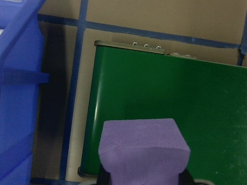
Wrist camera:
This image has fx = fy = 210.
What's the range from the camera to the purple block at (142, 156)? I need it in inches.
5.4
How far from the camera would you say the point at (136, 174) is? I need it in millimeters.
139
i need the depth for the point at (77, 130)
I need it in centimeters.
30.9
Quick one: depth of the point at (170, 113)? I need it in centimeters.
24.4
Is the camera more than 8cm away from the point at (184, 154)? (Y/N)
Y.
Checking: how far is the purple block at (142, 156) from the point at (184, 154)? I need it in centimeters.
2.7
